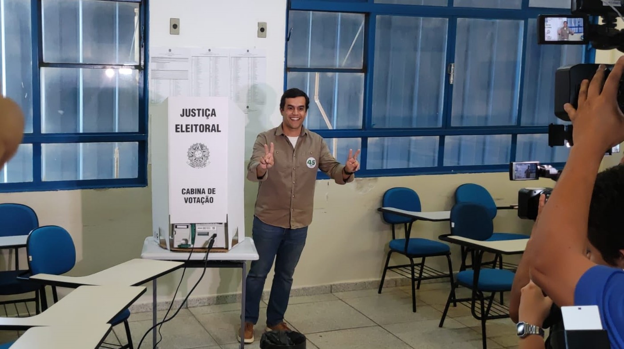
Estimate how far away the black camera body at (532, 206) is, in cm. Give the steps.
Opposite edges: (518, 192), (551, 192)
True size ≈ 8.5 cm
Size in pixels = 551 - 518 = 33 px
Focal length ≈ 590 px
Depth = focal length · true size / size in pixels = 590 · 8.5 / 33 = 152.0 cm
